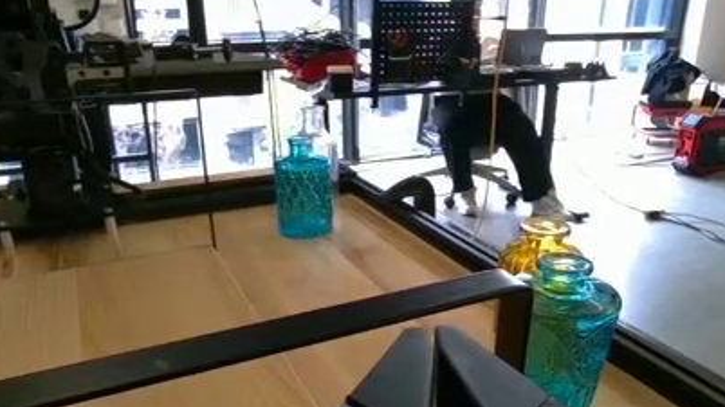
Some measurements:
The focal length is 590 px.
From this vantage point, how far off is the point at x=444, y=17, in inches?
103 in
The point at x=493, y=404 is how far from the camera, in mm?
70 mm
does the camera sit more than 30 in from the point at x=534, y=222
No
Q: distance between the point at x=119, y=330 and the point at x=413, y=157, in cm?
372 cm
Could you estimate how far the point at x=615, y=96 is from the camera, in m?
4.93 m
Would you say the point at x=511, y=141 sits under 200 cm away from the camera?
No
